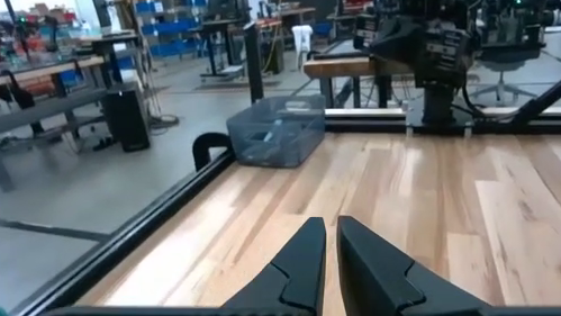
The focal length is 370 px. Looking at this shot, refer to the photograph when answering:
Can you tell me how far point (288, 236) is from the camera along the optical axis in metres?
0.442

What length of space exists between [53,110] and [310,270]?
406.1 centimetres

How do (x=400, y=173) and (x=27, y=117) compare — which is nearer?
(x=400, y=173)

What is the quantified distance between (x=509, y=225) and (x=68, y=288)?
0.490 metres

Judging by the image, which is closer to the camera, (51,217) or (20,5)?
(51,217)

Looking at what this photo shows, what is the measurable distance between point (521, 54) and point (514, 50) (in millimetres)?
58

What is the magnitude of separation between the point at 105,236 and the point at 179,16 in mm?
4496

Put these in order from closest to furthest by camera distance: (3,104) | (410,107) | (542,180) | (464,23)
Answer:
(542,180) → (464,23) → (410,107) → (3,104)

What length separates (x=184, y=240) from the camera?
1.527 ft

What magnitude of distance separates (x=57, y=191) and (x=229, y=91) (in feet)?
9.642

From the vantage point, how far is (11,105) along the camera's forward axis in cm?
358.9

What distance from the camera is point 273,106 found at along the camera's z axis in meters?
0.817

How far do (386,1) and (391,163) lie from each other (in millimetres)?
255

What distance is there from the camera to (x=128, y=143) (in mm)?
3723

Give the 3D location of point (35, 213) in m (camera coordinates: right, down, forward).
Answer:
(-1.733, 0.392, 2.644)

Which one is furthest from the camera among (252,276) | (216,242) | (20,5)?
(20,5)

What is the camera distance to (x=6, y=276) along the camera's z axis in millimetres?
1970

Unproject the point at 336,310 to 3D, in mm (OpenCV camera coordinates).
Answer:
(51, 139, 323)

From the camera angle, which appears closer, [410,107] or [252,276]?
[252,276]

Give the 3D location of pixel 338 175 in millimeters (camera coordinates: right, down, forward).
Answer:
(95, 29, 585)

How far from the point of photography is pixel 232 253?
1.393 feet

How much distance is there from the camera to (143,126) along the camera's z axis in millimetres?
3692

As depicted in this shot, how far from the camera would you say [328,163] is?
634 mm
